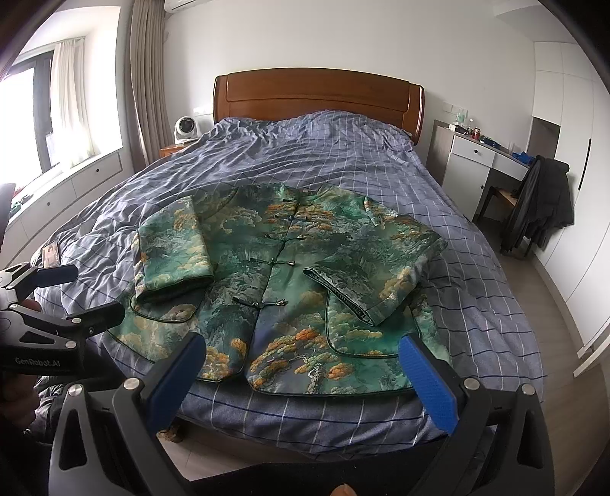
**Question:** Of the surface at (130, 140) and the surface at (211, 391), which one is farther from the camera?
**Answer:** The farther one is the surface at (130, 140).

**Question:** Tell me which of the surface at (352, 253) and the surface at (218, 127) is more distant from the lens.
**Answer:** The surface at (218, 127) is deeper.

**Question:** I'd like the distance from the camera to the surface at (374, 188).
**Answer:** 2.7 feet.

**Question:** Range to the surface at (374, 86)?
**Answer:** Maybe 4.9 feet.

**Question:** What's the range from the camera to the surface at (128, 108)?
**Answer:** The surface at (128, 108) sits about 4.9 feet away.

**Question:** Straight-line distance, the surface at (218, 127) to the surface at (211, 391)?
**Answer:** Roughly 6.1 feet.

